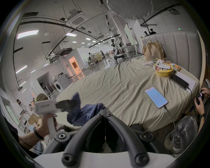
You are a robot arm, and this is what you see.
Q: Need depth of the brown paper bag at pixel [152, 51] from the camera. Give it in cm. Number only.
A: 52.5
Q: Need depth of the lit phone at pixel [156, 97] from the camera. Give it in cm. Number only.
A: 25.2
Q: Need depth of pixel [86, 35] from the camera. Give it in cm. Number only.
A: 572.5
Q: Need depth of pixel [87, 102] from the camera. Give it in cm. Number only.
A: 48.7
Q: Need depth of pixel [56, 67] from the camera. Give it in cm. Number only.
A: 618.3
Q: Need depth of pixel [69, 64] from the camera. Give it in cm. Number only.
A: 699.4
